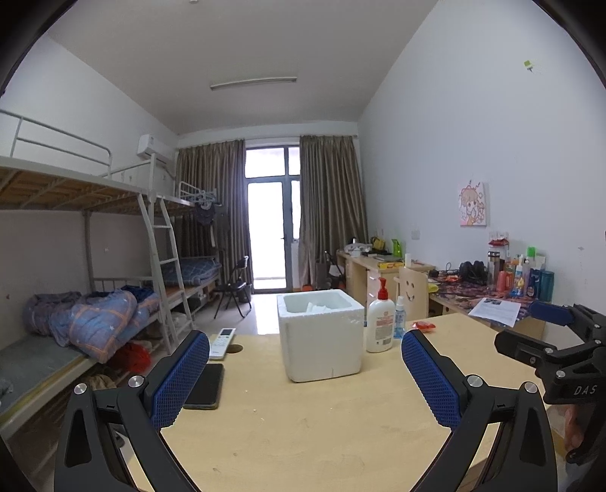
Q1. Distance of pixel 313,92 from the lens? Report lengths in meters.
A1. In this image, the depth of pixel 313,92 is roughly 2.75m.

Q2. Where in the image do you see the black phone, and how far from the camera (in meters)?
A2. 204,386, 0.41m

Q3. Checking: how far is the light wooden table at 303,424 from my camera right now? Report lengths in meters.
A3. Looking through the camera, the light wooden table at 303,424 is about 0.33m away.

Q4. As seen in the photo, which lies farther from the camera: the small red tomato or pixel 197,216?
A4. I'd need a view that shows the small red tomato, and this one doesn't.

